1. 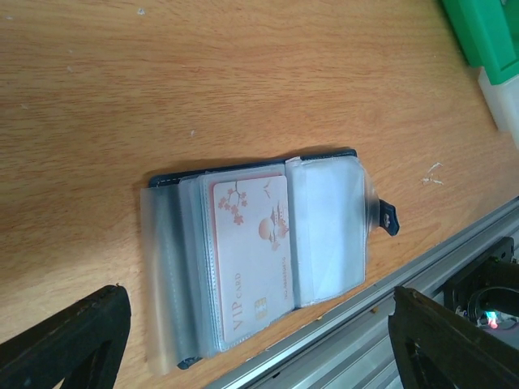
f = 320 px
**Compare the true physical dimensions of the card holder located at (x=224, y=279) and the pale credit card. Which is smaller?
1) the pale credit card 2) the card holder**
1) the pale credit card

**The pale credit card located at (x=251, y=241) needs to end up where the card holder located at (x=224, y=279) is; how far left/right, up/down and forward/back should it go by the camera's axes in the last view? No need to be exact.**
14 millimetres to the left; 19 millimetres down; 11 millimetres back

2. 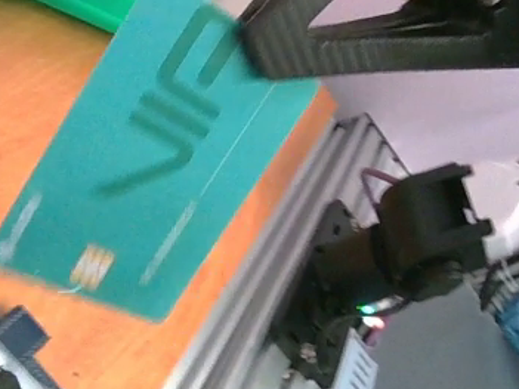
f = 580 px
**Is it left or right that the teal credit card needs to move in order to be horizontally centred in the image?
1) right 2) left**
1) right

